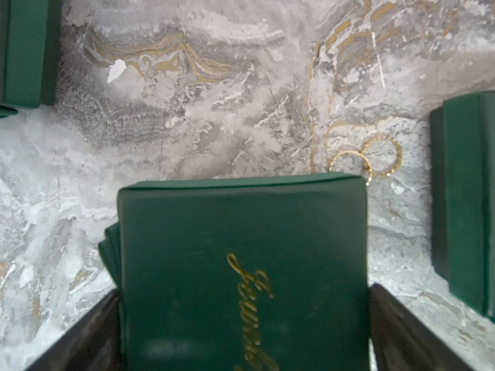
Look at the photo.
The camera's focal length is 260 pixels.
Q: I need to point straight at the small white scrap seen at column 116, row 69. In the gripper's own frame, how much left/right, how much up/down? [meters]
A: 0.066 m left and 0.061 m up
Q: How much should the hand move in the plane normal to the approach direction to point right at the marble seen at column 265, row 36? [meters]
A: 0.009 m right and 0.075 m up
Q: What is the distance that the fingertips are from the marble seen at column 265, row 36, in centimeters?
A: Roughly 11.1 cm
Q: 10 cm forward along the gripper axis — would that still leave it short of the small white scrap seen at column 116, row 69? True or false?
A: False
